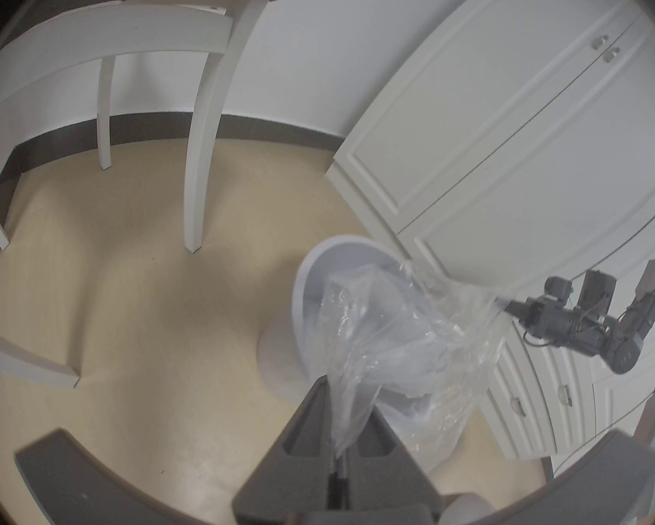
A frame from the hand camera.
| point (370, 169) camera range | 26.0 in |
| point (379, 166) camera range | 25.1 in |
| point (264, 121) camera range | 25.5 in |
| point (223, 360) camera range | 11.9 in |
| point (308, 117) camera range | 29.1 in |
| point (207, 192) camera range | 18.4 in |
